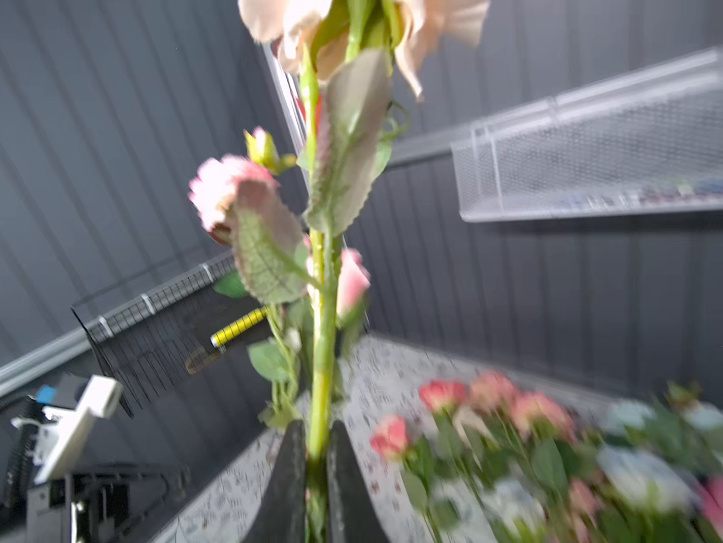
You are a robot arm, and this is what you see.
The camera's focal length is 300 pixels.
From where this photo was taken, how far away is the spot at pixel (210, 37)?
60.4 cm.

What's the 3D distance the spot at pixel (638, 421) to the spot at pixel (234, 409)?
71.7 cm.

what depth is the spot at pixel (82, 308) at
46.4 cm.

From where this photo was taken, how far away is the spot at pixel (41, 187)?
41.8 cm.

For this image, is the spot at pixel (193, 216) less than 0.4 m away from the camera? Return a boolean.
False

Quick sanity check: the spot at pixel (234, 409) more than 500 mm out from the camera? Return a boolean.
True

